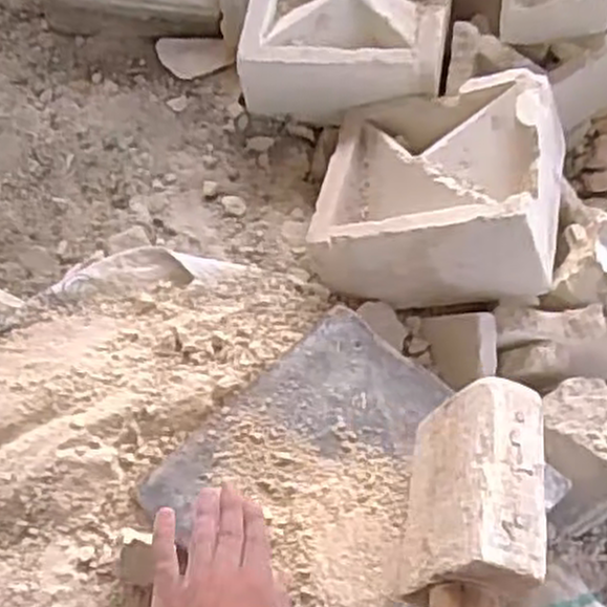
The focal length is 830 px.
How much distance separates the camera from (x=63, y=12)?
95.9 cm

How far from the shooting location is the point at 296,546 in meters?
0.612

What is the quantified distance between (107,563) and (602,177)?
625 mm

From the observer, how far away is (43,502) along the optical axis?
2.060 feet

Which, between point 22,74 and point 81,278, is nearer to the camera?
point 81,278

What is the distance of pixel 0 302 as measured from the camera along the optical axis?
76.5cm

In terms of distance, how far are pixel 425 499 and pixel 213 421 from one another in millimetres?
189

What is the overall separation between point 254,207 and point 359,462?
307mm

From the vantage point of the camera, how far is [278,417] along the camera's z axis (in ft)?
2.207

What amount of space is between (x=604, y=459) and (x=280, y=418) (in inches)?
10.00

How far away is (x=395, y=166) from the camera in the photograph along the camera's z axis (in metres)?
0.782

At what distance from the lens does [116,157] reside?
2.876ft

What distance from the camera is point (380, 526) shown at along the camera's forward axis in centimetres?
62.2

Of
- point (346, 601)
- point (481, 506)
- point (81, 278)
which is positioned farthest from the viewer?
point (81, 278)

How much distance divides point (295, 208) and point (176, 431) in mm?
280

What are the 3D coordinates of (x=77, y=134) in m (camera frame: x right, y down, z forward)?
(-0.244, -0.181, 0.895)

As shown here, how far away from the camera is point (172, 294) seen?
0.763m

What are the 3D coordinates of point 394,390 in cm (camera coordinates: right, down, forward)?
(7.5, 7.2, 68.4)

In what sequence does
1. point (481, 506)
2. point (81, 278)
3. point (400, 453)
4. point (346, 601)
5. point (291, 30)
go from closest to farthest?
point (481, 506)
point (346, 601)
point (400, 453)
point (81, 278)
point (291, 30)

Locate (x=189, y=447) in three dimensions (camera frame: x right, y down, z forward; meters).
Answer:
(-0.092, 0.116, 0.659)

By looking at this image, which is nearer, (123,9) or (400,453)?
(400,453)

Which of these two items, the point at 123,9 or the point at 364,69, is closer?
the point at 364,69

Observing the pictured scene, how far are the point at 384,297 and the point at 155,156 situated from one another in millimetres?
294
